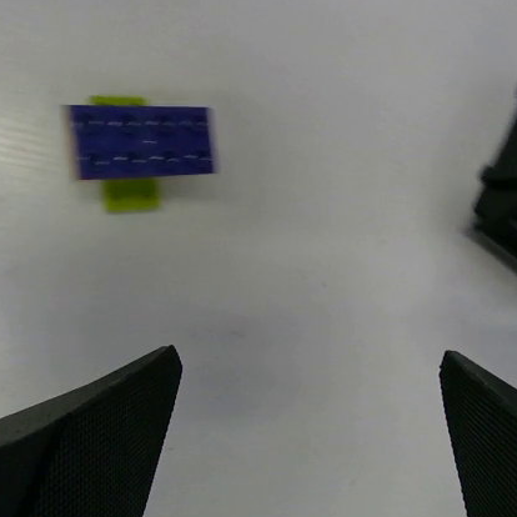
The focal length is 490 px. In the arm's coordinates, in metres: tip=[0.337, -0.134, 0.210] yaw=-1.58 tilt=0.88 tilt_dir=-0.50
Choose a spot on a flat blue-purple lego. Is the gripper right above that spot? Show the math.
Flat blue-purple lego: pixel (141, 141)
Where the gripper would land: (169, 289)
Offset right in the image ≈ -0.029 m
Offset up in the image ≈ 0.078 m
Image right, in the arm's axes = (cos(yaw), sin(yaw)) = (cos(-1.58), sin(-1.58)) = (-0.009, -1.000)
Image up, in the arm's axes = (-sin(yaw), cos(yaw)) = (1.000, -0.009)
Move = offset right · image right + offset up · image up = -0.029 · (-0.009, -1.000) + 0.078 · (1.000, -0.009) = (0.078, 0.028) m
New position = tip + move = (0.337, -0.134) + (0.078, 0.028) = (0.415, -0.106) m
Distance to move = √(0.078² + 0.028²) = 0.083 m
Lined up (within 0.02 m)? 0.083 ≥ 0.02, so no
